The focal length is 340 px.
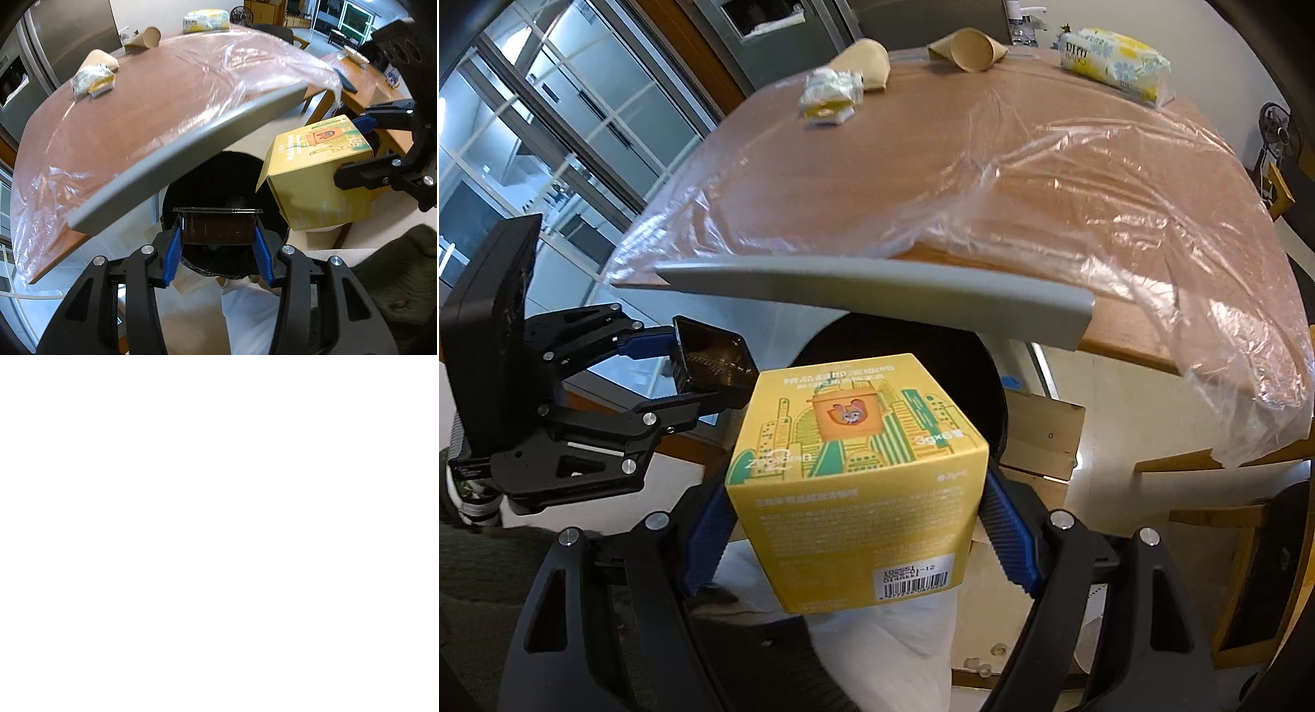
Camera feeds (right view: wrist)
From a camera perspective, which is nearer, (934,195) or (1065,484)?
(934,195)

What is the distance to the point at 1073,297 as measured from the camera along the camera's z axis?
109mm

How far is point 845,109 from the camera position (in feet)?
0.820

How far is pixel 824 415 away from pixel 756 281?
11.7cm

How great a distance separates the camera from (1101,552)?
0.062 m

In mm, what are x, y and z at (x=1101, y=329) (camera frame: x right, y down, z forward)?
(108, -18, 123)

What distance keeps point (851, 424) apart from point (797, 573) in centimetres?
5.3

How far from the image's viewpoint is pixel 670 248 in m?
0.267

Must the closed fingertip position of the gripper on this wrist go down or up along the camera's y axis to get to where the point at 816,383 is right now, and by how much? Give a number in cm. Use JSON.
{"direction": "up", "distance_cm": 3.1}

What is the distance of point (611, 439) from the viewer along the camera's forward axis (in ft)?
0.404

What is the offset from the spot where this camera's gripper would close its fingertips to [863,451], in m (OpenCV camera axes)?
(-0.001, -0.014, -0.039)

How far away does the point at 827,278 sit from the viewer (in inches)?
6.33

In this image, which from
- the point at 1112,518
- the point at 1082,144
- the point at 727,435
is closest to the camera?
the point at 1082,144

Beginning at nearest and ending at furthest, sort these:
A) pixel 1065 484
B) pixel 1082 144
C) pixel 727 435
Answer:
pixel 1082 144, pixel 1065 484, pixel 727 435

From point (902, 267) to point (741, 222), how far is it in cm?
16.4

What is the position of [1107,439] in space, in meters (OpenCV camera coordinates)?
(0.688, 0.195, 0.741)

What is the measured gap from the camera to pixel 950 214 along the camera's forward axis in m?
0.167

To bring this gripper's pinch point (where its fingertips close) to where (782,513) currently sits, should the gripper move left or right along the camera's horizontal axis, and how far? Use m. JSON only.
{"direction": "left", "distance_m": 0.023}

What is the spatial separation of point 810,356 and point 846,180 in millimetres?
201

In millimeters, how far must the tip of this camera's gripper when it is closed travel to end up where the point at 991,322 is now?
82

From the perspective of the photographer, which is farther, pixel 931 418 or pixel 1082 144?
pixel 1082 144

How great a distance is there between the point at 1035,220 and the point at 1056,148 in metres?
0.083

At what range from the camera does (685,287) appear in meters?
0.240

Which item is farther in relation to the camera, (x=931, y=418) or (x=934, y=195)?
(x=934, y=195)

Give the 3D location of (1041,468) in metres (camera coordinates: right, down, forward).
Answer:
(0.272, 0.149, 0.441)

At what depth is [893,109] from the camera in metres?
0.240

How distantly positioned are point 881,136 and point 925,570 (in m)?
0.286
